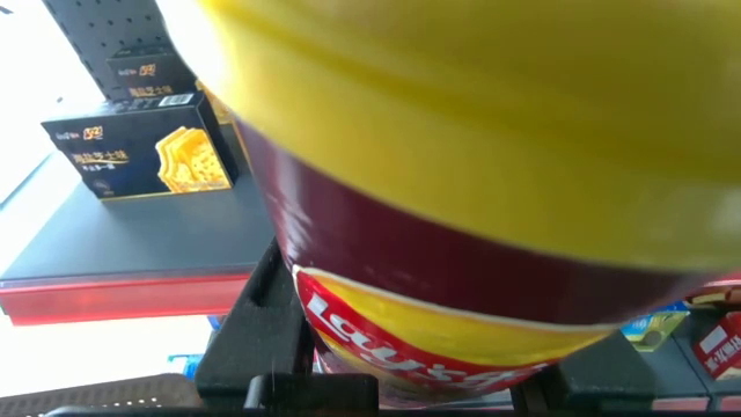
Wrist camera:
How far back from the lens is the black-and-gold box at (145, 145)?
It's 37.7 centimeters away.

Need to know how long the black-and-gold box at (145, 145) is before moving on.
15.6 centimeters.

